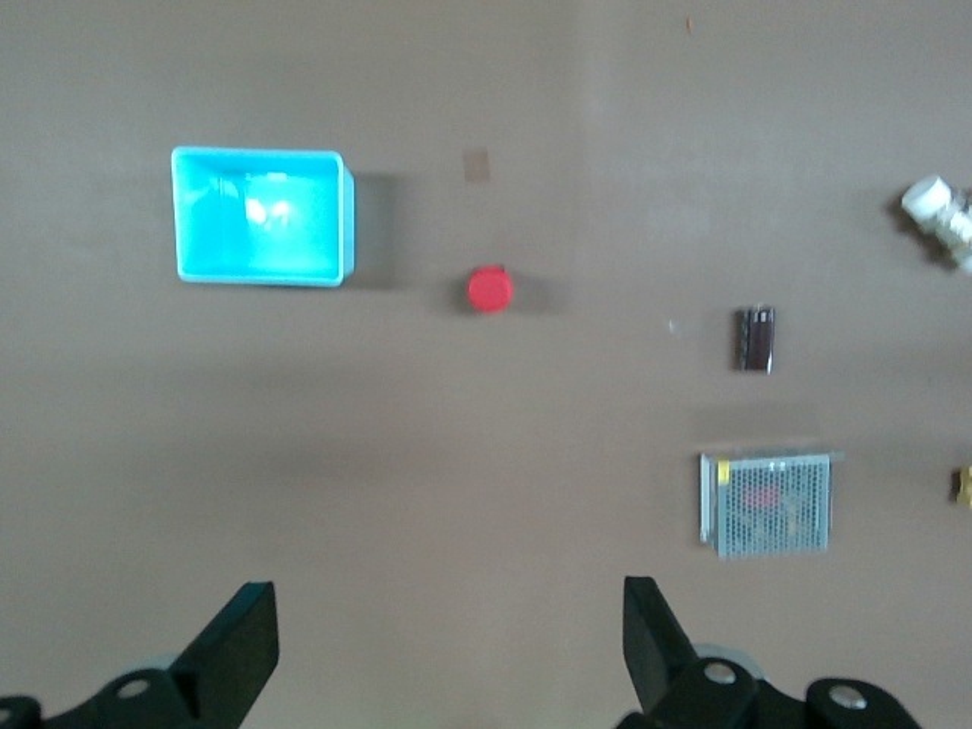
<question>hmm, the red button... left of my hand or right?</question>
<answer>right</answer>
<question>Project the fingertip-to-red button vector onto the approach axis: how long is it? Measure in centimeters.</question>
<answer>35.0</answer>
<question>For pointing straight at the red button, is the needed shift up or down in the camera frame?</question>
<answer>up</answer>
